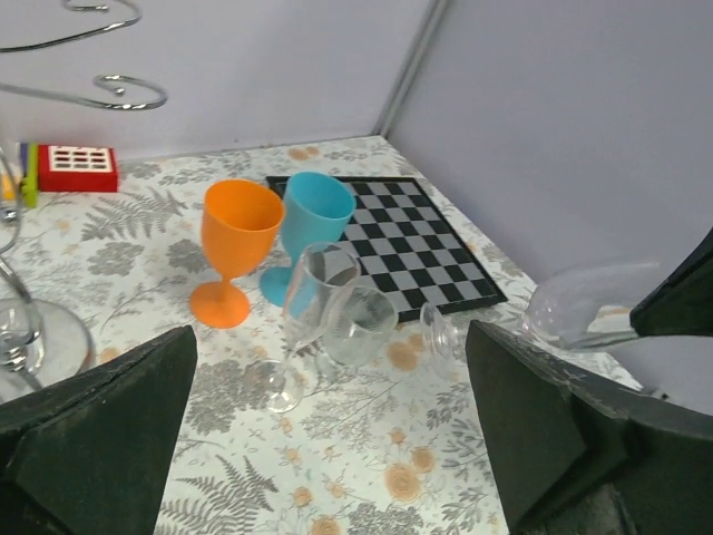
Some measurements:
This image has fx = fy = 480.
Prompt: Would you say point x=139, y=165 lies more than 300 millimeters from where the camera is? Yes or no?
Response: yes

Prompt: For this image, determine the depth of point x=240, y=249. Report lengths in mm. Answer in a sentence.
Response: In camera coordinates, point x=240, y=249 has a depth of 486 millimeters.

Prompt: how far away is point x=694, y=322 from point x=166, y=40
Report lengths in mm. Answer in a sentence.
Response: The estimated distance from point x=694, y=322 to point x=166, y=40 is 681 millimeters.

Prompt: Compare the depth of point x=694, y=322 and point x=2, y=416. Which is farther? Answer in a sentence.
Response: Seen from the camera, of point x=694, y=322 and point x=2, y=416 the further one is point x=694, y=322.

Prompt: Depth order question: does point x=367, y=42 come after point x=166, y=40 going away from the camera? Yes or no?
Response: yes

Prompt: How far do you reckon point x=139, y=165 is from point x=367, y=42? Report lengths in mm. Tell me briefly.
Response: Straight-line distance, point x=139, y=165 to point x=367, y=42: 463 millimeters.

